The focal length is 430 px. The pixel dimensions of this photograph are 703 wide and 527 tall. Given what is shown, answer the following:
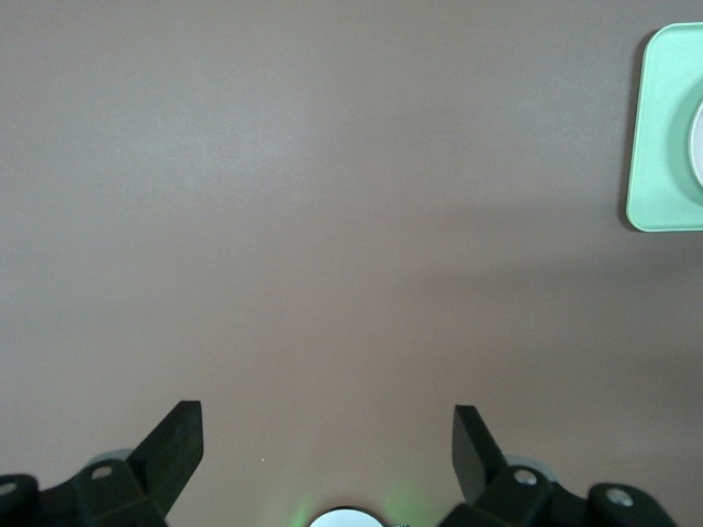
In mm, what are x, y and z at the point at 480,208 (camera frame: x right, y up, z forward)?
(177, 85, 600)

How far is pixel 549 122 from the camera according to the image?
574mm

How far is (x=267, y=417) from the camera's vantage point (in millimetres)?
675

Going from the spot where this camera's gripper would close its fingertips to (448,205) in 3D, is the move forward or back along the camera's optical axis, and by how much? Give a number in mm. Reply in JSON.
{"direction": "forward", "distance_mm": 436}

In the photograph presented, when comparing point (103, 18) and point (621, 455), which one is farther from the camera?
point (621, 455)

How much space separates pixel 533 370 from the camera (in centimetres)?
64.9

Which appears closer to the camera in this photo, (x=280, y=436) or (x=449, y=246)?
(x=449, y=246)

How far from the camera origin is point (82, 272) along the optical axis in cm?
62.9

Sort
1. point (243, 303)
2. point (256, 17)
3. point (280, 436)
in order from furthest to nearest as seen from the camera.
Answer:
point (280, 436)
point (243, 303)
point (256, 17)

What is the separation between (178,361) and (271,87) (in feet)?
1.410

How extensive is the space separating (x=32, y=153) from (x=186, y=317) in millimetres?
312

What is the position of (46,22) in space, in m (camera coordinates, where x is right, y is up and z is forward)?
(-0.405, 0.323, 0.556)

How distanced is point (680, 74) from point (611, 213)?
0.636 ft

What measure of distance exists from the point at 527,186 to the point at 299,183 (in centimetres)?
31.9

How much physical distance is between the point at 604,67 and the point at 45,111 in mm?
758

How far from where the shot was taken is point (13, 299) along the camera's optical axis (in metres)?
0.639

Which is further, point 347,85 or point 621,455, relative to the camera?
point 621,455

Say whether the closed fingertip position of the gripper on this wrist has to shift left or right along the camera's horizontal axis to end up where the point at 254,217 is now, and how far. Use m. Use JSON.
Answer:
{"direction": "left", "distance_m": 0.133}

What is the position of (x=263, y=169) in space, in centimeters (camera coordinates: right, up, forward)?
(-12.8, 13.7, 59.3)

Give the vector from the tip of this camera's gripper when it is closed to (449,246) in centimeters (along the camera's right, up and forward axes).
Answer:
(14.6, 9.3, 44.7)

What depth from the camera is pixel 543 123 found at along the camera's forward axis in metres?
0.574

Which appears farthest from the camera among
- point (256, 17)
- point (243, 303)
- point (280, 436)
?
point (280, 436)

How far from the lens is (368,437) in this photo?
679 millimetres

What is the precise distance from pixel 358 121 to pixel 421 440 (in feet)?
1.628

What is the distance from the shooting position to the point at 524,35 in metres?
0.551

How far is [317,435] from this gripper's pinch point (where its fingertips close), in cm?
55.7

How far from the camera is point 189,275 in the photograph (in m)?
0.628
